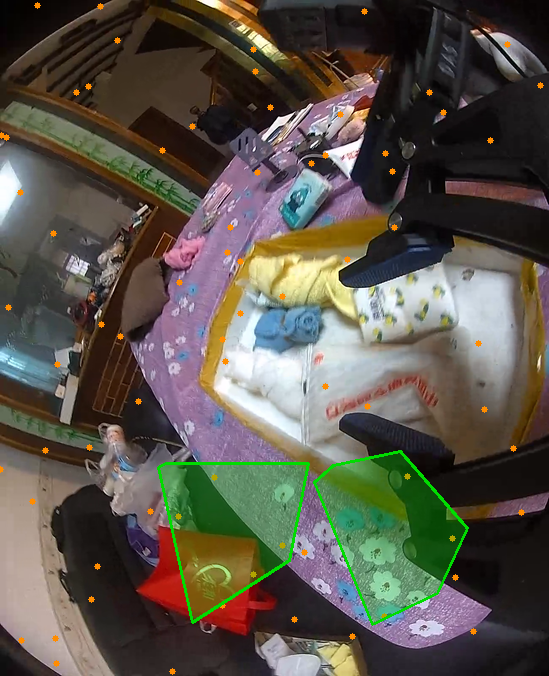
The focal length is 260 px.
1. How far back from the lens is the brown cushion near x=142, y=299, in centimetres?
About 53.6 cm from the camera.
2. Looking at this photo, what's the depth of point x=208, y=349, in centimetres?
Close to 29.2 cm.
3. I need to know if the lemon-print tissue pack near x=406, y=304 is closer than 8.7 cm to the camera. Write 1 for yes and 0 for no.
0
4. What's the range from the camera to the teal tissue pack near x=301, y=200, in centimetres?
About 29.2 cm.
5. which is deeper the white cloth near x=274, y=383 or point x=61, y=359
Point x=61, y=359 is the farther one.
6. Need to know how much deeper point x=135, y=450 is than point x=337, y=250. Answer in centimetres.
I'd say 67.9 cm.
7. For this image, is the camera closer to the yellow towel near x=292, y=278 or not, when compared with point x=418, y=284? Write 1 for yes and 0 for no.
0
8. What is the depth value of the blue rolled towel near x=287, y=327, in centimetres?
It's 22.3 cm away.
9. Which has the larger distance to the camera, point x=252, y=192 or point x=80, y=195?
Point x=80, y=195, I'd say.
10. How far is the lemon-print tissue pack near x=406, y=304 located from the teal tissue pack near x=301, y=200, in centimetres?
It's about 21.4 cm.
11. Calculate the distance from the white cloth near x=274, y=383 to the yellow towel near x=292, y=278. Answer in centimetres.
approx 9.3 cm
